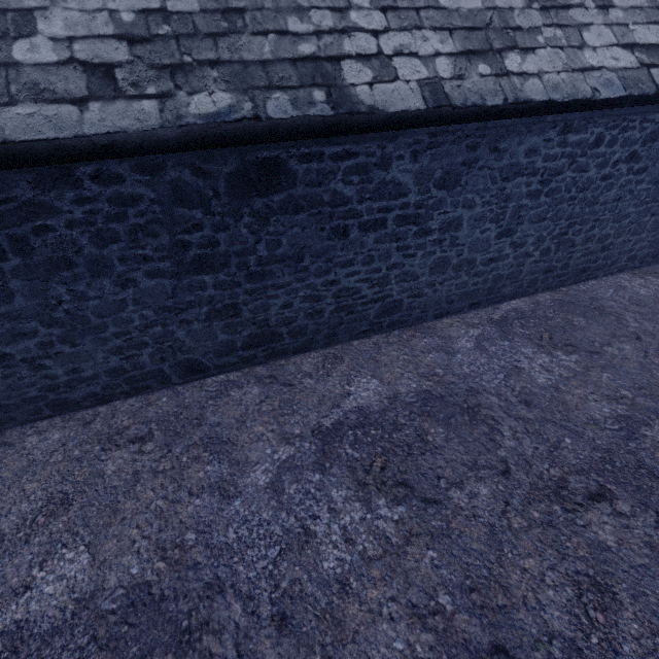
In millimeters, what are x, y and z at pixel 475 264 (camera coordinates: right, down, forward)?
(2169, -974, 4906)

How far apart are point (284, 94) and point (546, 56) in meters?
3.14

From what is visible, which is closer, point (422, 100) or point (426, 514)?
point (426, 514)

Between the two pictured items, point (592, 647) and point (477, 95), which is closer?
point (592, 647)

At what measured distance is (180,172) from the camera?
3053mm

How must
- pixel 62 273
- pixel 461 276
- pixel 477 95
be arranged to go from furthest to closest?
pixel 461 276 → pixel 477 95 → pixel 62 273

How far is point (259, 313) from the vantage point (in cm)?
419

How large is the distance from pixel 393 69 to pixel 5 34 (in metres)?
3.30

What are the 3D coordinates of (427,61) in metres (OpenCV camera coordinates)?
(1.02, -2.78, 3.41)

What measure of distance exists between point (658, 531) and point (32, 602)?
16.9ft

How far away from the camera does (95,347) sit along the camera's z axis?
3.74m

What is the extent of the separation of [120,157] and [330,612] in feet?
12.9

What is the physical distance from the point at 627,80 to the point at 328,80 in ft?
12.1

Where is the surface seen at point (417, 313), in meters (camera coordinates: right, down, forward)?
(1.36, -0.25, 5.10)

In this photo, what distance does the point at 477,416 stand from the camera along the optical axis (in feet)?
12.5

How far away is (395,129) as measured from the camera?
3299 millimetres

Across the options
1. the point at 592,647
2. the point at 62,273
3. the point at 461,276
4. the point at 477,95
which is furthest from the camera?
the point at 461,276

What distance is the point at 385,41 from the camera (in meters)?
3.35

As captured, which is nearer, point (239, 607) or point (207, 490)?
point (239, 607)

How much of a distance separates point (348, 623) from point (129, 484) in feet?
7.96

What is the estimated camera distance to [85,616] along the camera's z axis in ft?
8.25

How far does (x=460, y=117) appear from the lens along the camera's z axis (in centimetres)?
344

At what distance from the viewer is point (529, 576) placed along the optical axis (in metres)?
2.59
